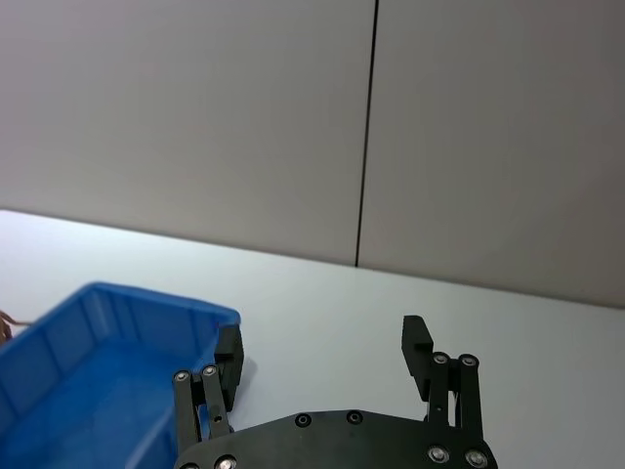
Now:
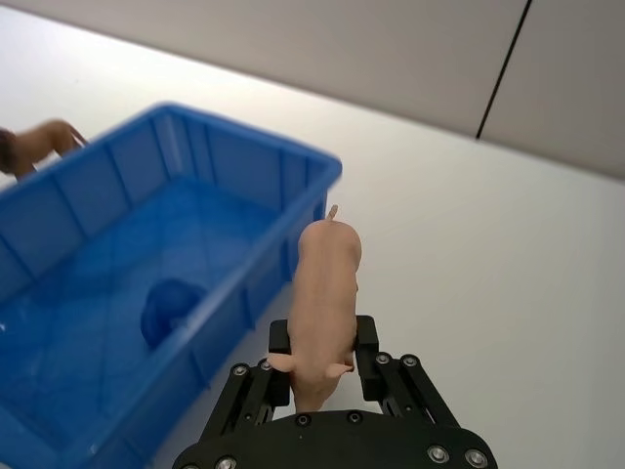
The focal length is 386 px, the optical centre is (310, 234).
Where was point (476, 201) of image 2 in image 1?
[355, 320]
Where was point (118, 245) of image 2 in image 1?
[50, 416]
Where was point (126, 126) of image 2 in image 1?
[58, 308]
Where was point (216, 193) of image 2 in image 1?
[140, 350]
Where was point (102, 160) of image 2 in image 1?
[36, 342]
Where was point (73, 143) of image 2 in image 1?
[4, 326]
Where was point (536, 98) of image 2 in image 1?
[385, 233]
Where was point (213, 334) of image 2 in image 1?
out of view
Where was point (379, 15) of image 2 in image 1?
[262, 187]
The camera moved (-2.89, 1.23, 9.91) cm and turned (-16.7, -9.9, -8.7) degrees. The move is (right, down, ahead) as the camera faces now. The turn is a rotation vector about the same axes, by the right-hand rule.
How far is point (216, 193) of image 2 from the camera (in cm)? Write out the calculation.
Match in image 1: (140, 350)
Lens distortion: small
Corrected for the turn = (140, 350) rotated by (16.7, 9.9, 8.7) degrees = (213, 212)
Disparity in y = 212 − 193 = 19 px
Pixels from centre = 212 − 234 = -22 px
Depth = (focal length × move down − pixels from centre × move ahead) / disparity = (386 × 1.23 − (-22) × 9.91) / 19 = (474.78 − (-218.02)) / 19 = 692.8 / 19 = 36.5 cm
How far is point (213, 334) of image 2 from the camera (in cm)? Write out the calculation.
Match in image 1: out of view, so can't triangulate
Estimated depth ≈ 21.0 cm
